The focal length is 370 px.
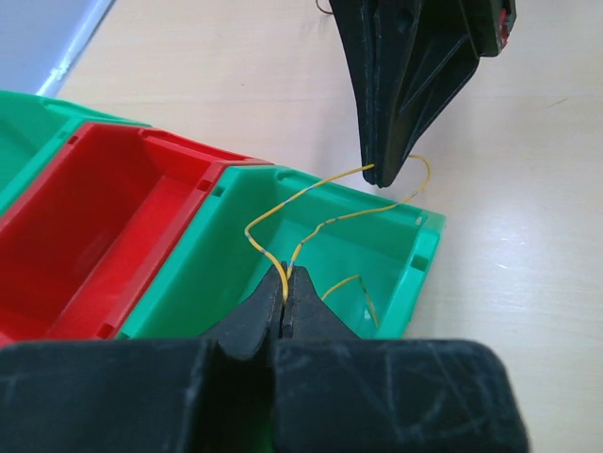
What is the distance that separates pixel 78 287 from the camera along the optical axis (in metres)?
0.27

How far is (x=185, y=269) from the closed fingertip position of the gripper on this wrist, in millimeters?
65

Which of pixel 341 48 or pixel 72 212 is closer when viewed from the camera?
pixel 72 212

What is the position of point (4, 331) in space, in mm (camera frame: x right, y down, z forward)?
(-155, 52, 188)

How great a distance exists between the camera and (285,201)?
0.822 feet

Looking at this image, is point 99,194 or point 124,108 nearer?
point 99,194

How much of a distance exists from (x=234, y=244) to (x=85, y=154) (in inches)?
4.88

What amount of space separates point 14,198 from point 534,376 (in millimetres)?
324

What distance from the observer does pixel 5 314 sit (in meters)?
0.22

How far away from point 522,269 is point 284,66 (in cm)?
27.8

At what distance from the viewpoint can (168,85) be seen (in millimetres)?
379

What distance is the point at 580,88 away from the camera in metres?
0.29

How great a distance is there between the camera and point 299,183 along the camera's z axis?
0.24 metres

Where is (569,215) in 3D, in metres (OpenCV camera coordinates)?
(0.178, -0.011, 0.244)

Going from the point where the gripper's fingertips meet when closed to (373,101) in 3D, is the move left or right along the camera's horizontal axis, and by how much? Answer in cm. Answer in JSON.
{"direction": "right", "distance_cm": 3.8}

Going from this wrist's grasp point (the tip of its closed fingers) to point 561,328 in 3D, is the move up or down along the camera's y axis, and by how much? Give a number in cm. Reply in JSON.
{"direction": "down", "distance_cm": 4.0}

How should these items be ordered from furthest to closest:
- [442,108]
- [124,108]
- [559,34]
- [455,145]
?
[124,108] → [559,34] → [455,145] → [442,108]

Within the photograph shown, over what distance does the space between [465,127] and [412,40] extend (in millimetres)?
167

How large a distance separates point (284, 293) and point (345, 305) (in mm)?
134

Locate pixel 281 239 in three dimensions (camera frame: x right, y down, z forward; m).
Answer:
(-0.017, 0.005, 0.267)

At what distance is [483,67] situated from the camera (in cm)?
31.9

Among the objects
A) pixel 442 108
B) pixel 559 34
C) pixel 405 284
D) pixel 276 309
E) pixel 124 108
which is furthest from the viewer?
pixel 124 108

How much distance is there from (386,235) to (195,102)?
241 millimetres

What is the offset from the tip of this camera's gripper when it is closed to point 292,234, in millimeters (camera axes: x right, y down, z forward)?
(-3, -14, 118)

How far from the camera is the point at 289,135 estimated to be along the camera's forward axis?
1.044 ft

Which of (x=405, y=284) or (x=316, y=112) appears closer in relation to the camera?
(x=405, y=284)

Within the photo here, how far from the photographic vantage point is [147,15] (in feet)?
1.48
